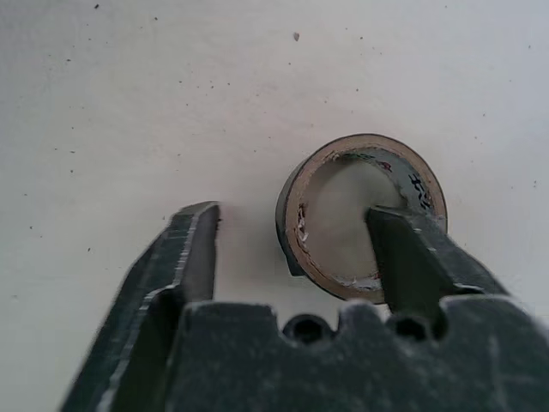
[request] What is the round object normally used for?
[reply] Sticking or sealing things
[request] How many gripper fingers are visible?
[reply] Two
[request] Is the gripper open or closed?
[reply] The gripper is open.
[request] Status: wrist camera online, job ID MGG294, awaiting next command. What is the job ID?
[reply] MGG294
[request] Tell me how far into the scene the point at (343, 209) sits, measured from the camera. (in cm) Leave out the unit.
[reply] 11.5
